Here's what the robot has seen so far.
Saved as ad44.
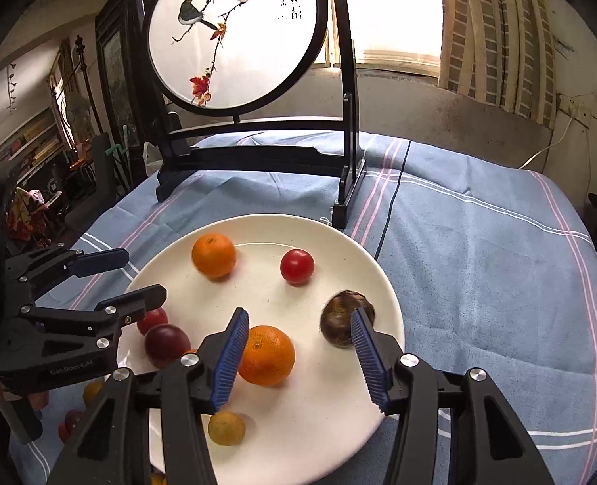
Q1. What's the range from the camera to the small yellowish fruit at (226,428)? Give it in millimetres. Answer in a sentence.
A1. From the lens, the small yellowish fruit at (226,428) is about 115 mm away.

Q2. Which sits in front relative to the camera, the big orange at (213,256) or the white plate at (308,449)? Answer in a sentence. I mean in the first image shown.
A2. Of the big orange at (213,256) and the white plate at (308,449), the camera is closer to the white plate.

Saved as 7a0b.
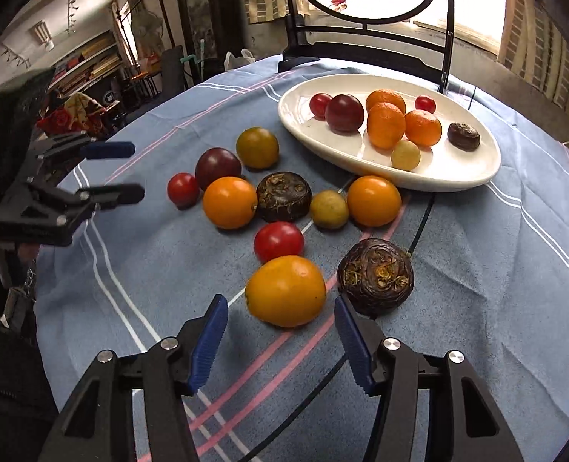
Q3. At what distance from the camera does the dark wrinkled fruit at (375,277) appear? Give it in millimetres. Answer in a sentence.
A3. The distance from the camera to the dark wrinkled fruit at (375,277) comes out to 112 mm.

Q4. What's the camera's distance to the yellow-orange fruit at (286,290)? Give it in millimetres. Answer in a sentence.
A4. Seen from the camera, the yellow-orange fruit at (286,290) lies at a depth of 104 mm.

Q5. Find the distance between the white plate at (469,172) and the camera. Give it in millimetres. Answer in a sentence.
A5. In camera coordinates, the white plate at (469,172) has a depth of 166 mm.

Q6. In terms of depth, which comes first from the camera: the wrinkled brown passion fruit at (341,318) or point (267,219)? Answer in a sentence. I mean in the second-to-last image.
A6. Comparing the wrinkled brown passion fruit at (341,318) with point (267,219), the nearer to the camera is the wrinkled brown passion fruit at (341,318).

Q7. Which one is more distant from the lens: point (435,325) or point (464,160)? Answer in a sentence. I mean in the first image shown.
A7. Depth comparison of point (435,325) and point (464,160): the farther is point (464,160).

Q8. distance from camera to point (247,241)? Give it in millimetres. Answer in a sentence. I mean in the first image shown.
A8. Looking through the camera, point (247,241) is about 257 mm away.

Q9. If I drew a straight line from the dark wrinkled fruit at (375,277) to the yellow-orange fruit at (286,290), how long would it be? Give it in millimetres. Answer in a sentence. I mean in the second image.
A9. distance from the dark wrinkled fruit at (375,277) to the yellow-orange fruit at (286,290) is roughly 47 mm

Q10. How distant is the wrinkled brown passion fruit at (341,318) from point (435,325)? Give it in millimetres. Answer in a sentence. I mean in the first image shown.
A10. The actual distance between point (435,325) and the wrinkled brown passion fruit at (341,318) is close to 89 mm.

